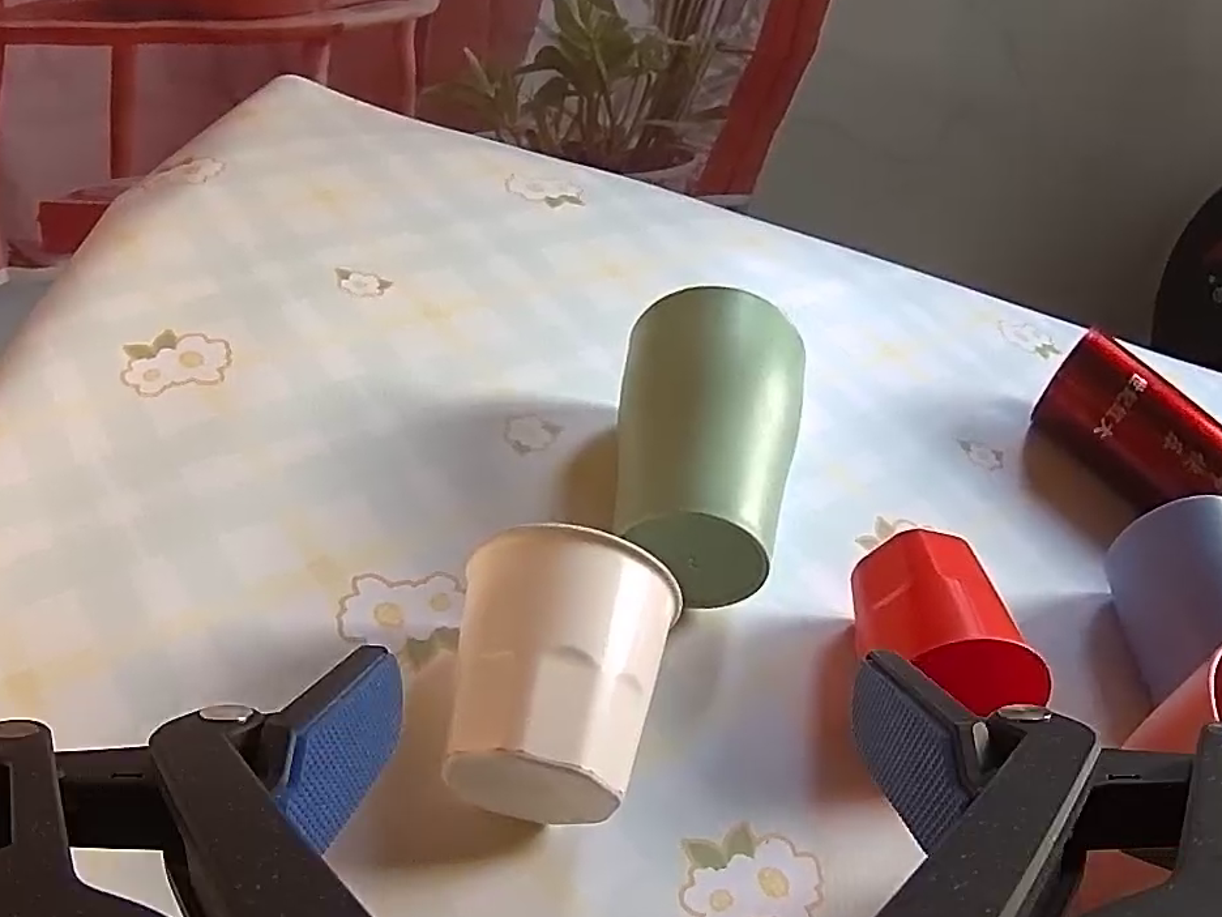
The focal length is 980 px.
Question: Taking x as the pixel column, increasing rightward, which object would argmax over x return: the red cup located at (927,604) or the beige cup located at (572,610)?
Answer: The red cup.

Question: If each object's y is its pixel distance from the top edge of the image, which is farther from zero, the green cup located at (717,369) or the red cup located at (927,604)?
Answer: The red cup.

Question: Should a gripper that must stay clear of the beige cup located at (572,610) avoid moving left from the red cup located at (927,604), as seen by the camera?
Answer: Yes.

